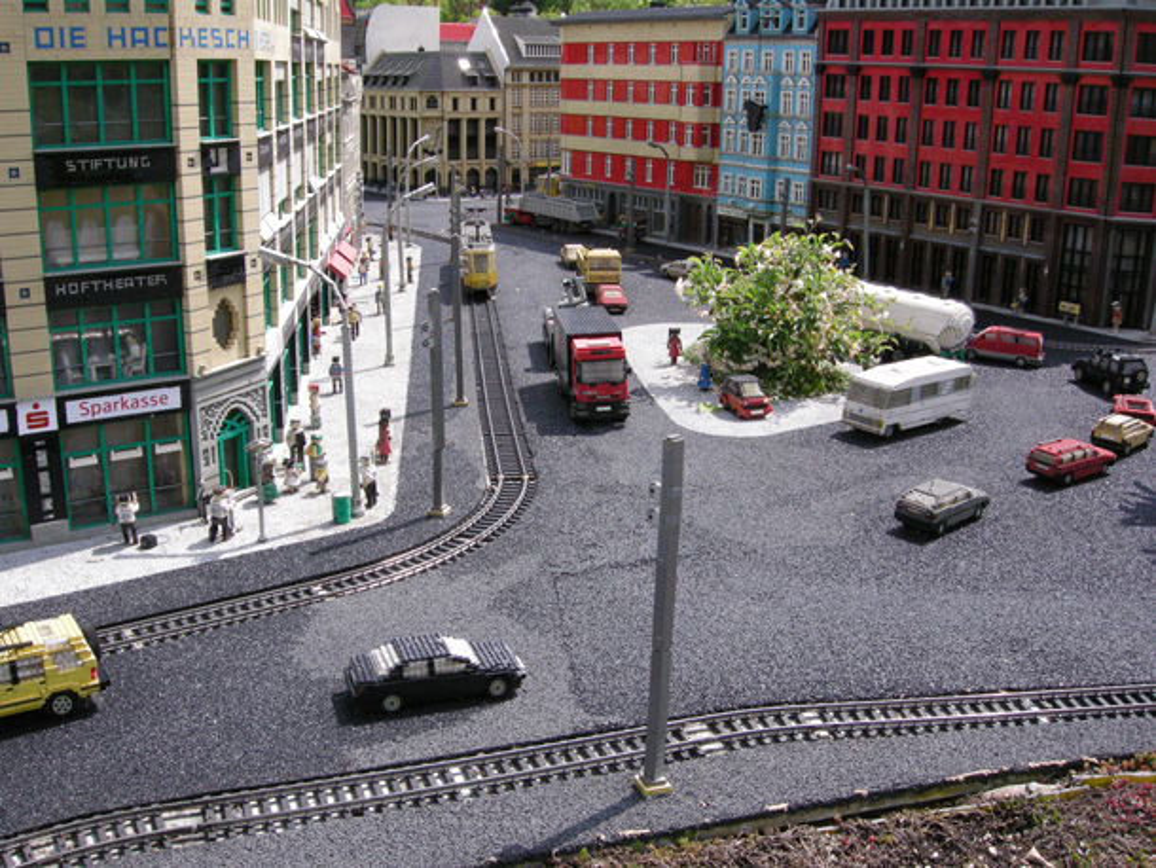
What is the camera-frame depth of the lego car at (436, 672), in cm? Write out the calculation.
Opposite edges: (345, 684), (522, 660)
Physical size parallel to the image plane ~ 23.3 cm
Apparent size = sqrt((522 - 345)**2 + (684 - 660)**2) = 179 px
Focal length ~ 1200 px
Distance = focal length * physical size / apparent size = 1200 * 23.3 / 179 = 156.2 cm
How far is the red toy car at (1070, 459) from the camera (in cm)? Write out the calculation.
Opposite edges: (1027, 452), (1107, 470)
Physical size parallel to the image plane ~ 17.3 cm
Apparent size = sqrt((1107 - 1027)**2 + (470 - 452)**2) = 82 px
Distance = focal length * physical size / apparent size = 1200 * 17.3 / 82 = 253.2 cm
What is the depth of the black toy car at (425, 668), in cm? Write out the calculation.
Opposite edges: (344, 681), (521, 659)
Physical size parallel to the image plane ~ 23.3 cm
Apparent size = sqrt((521 - 344)**2 + (681 - 659)**2) = 178 px
Distance = focal length * physical size / apparent size = 1200 * 23.3 / 178 = 157.1 cm
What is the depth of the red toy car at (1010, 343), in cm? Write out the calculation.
Opposite edges: (967, 340), (1044, 354)
Physical size parallel to the image plane ~ 23.4 cm
Apparent size = sqrt((1044 - 967)**2 + (354 - 340)**2) = 78 px
Distance = focal length * physical size / apparent size = 1200 * 23.4 / 78 = 360.0 cm
